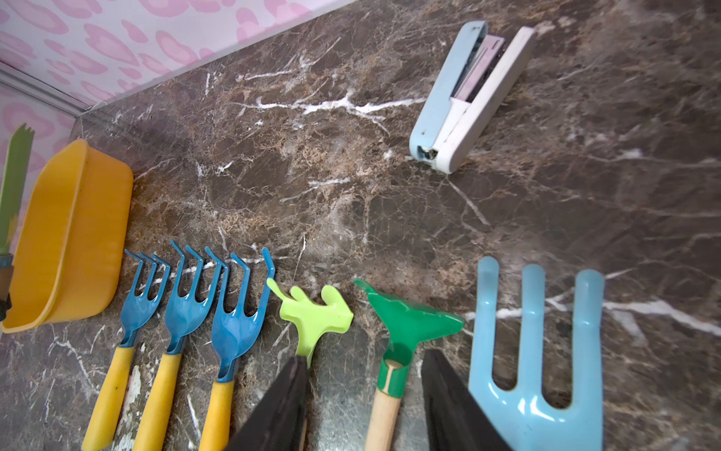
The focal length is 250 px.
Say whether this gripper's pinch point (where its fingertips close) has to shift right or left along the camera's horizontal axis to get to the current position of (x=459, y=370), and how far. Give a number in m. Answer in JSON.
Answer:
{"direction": "right", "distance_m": 0.064}

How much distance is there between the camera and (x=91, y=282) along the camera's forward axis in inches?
13.35

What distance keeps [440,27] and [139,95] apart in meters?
0.547

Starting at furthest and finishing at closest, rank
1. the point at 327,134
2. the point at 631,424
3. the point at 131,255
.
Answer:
the point at 131,255, the point at 327,134, the point at 631,424

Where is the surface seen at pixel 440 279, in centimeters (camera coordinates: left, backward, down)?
(-6.1, -18.8, 3.7)

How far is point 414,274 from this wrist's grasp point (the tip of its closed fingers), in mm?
110

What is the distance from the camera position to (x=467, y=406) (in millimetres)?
70

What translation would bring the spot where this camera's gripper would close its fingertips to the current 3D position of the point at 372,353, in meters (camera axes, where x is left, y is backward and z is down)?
(-0.006, -0.102, 0.041)

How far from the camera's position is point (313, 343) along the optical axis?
0.210m

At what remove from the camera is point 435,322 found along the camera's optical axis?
6.86 inches

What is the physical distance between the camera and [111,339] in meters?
0.344

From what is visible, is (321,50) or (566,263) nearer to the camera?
(566,263)

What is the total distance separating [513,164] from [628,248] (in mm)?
79

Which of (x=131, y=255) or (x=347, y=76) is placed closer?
(x=347, y=76)

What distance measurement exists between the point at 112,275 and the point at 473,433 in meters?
0.482

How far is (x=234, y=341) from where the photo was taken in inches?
9.51

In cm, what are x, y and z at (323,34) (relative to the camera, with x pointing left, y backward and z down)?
(4.1, -29.9, -21.2)

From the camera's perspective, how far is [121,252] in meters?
0.374

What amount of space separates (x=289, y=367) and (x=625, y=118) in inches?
9.33

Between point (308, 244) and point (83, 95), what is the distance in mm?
733

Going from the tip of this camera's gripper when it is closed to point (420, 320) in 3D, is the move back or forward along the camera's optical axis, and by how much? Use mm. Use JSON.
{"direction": "forward", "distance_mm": 83}

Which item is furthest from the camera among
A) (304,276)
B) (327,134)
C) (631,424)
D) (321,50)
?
(321,50)

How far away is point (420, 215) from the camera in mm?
204

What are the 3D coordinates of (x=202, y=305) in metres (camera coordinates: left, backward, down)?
(0.170, -0.276, 0.081)

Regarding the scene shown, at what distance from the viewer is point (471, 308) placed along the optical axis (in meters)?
0.176

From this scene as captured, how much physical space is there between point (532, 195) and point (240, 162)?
0.302 m

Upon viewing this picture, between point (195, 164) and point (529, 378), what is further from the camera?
point (195, 164)
